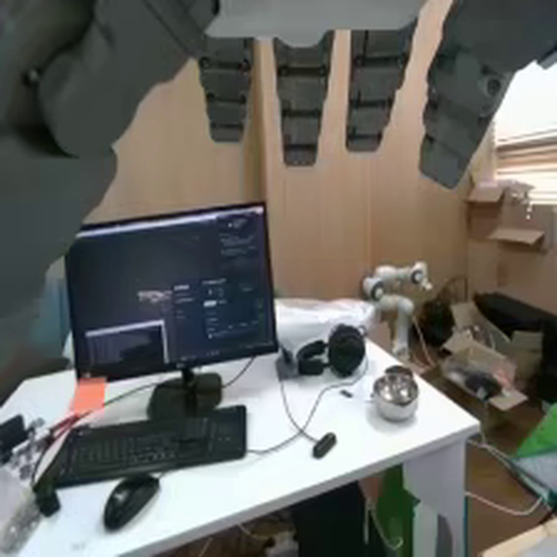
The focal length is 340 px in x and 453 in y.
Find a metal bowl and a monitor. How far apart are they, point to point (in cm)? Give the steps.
Metal bowl: at (394, 394), depth ≈ 82.4 cm
Monitor: at (175, 292), depth ≈ 92.8 cm
Offset across the image ≈ 59.1 cm
Depth offset = 92.8 - 82.4 = 10.4 cm
Total distance = sqrt(offset across the image^2 + depth offset^2) = sqrt(59.1^2 + 10.4^2) = 60.0 cm
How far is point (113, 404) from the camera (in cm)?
97.0
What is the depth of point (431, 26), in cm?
291.5
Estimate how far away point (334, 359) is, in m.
1.010
